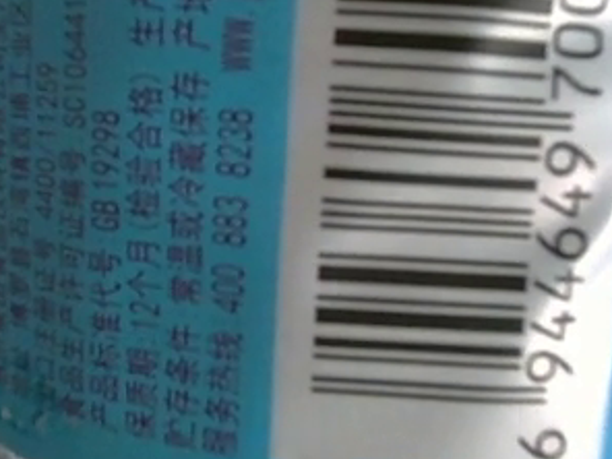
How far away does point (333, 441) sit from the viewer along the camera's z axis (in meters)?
0.053

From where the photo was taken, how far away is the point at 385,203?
0.166 feet

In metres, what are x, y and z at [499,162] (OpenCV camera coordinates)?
(0.012, -0.004, 0.050)

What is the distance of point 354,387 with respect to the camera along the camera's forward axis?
0.172ft

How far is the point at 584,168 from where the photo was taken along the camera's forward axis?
0.050 meters

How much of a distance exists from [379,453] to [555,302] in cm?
1.5

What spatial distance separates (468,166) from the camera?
5.0cm

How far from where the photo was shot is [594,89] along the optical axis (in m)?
0.049

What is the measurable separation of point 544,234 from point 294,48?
0.76 inches

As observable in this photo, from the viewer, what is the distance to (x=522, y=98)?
0.162ft

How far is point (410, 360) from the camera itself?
0.052m

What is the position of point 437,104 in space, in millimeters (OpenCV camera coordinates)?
(8, -8, 50)

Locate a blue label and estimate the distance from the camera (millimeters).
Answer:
[377, 147], 50 millimeters
